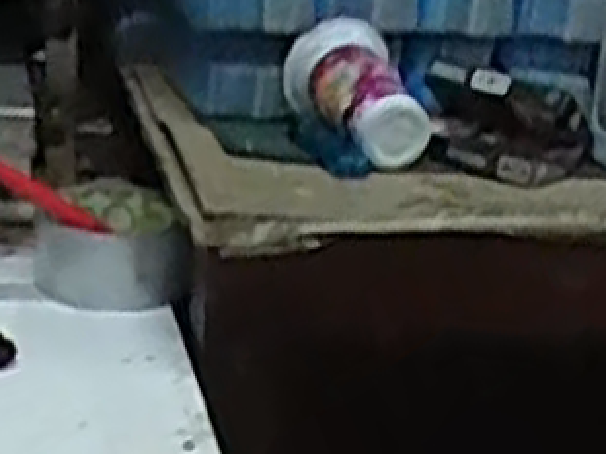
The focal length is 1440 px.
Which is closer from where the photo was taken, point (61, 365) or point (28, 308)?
point (61, 365)

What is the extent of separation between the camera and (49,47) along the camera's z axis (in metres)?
0.915

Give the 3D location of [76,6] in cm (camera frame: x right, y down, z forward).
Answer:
(-13.5, -13.2, 89.3)

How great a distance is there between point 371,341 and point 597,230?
138mm

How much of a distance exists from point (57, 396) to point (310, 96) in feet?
0.877

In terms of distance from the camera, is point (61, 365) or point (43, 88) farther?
point (43, 88)

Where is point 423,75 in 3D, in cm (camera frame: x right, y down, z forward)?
(7.9, -9.9, 94.3)

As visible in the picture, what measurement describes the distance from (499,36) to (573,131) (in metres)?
0.102

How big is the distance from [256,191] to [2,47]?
33.3 centimetres

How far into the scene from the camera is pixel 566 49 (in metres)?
0.967

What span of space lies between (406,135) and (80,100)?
0.797 feet

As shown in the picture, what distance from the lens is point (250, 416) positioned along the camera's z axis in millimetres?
798

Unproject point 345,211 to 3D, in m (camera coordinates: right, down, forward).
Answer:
(0.023, -0.008, 0.770)

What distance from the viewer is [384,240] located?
0.753 meters

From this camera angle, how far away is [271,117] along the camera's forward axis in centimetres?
89.7

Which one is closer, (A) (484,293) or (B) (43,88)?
(A) (484,293)

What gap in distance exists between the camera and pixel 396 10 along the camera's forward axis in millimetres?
915

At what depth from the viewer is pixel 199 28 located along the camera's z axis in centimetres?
93.0

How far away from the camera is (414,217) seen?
75.9 centimetres

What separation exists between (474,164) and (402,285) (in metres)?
0.135

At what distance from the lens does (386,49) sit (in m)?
0.909
